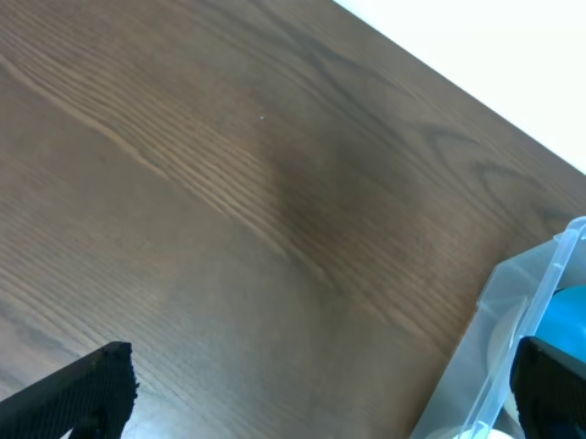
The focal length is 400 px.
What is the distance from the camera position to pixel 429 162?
514mm

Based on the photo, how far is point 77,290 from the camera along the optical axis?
0.40m

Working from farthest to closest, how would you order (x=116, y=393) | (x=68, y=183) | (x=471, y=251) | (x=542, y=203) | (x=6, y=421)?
(x=542, y=203), (x=471, y=251), (x=68, y=183), (x=116, y=393), (x=6, y=421)

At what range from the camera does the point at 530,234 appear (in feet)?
1.68

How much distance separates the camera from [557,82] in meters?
0.47

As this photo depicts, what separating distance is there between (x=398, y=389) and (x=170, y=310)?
258mm

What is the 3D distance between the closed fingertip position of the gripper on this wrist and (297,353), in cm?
34.0

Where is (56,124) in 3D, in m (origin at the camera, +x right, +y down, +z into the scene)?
(-0.256, -0.103, 0.442)

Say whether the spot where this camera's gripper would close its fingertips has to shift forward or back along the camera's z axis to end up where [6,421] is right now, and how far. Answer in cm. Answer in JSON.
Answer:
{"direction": "back", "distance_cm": 3.0}

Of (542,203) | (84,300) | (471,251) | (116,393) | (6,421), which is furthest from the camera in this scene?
(542,203)

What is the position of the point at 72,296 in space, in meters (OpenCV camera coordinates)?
(-0.215, 0.076, 0.397)

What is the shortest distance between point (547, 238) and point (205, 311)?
1.482 feet

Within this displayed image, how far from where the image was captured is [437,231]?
1.603 ft

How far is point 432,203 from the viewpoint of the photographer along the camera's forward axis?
499 millimetres

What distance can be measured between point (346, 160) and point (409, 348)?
235mm

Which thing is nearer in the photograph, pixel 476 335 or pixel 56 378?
pixel 56 378

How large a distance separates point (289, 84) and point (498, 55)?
0.27 metres

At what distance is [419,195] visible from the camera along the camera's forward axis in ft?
1.63

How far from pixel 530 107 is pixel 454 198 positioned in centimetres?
17.2

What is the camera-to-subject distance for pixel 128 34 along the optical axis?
1.606ft

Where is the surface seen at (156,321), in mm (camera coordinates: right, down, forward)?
(-136, 102, 404)

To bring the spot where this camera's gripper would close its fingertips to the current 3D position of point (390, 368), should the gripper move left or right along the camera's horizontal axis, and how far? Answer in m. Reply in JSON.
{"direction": "right", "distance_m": 0.103}

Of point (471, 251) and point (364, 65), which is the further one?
point (364, 65)

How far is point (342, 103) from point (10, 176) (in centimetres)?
38.3

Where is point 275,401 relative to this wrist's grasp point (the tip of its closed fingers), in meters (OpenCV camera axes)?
(-0.022, 0.151, 0.306)

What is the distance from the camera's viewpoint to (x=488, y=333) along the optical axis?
16.34 inches

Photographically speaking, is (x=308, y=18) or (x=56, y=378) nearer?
(x=56, y=378)
